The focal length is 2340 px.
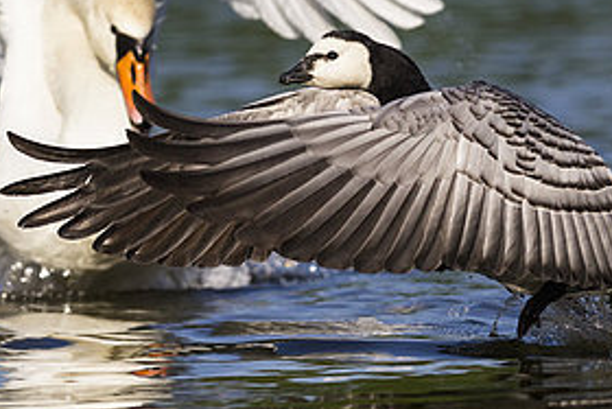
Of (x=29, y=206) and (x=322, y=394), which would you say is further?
(x=29, y=206)

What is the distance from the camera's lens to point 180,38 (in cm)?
2068

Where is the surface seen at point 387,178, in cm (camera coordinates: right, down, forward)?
(29, -9, 825)

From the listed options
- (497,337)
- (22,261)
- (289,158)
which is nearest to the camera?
(289,158)

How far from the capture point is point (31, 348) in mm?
10302

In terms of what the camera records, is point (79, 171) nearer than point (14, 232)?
Yes

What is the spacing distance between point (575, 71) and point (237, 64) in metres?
2.75

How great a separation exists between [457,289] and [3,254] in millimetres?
2413

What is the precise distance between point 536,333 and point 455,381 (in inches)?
41.7

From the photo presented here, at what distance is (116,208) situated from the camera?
877 centimetres

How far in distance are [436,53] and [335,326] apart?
28.4 ft

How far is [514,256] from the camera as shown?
8.41 meters

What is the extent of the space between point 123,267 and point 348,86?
9.30 ft

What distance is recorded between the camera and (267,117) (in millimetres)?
9059

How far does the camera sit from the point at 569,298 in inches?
385

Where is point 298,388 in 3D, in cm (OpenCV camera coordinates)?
(-3, 71, 904)

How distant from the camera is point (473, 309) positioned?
1093cm

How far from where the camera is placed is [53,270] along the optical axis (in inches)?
472

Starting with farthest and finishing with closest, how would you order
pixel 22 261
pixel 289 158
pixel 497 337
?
pixel 22 261 → pixel 497 337 → pixel 289 158

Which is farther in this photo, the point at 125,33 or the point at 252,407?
the point at 125,33

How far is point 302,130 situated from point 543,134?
935mm

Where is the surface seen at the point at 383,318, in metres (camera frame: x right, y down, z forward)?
(0.36, 0.53, 10.90)

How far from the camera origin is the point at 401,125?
8332mm
